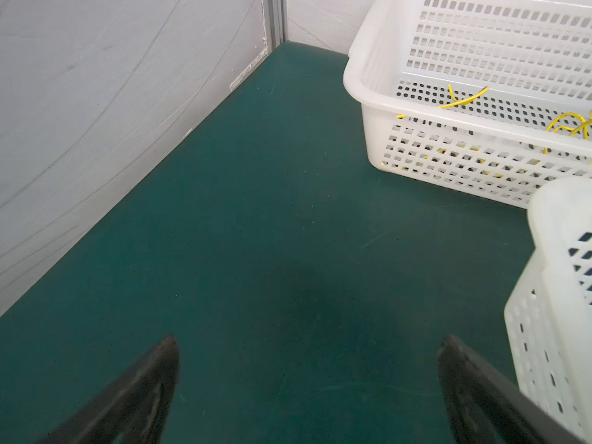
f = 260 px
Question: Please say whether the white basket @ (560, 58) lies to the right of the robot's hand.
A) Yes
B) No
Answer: A

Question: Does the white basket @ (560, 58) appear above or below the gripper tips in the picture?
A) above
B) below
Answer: A

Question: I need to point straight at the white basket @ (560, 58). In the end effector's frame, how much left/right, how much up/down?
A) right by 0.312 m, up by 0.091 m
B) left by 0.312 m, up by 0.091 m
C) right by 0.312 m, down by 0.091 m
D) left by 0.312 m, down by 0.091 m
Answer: A

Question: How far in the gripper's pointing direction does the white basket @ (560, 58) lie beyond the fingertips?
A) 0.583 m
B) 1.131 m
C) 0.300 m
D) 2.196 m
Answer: C

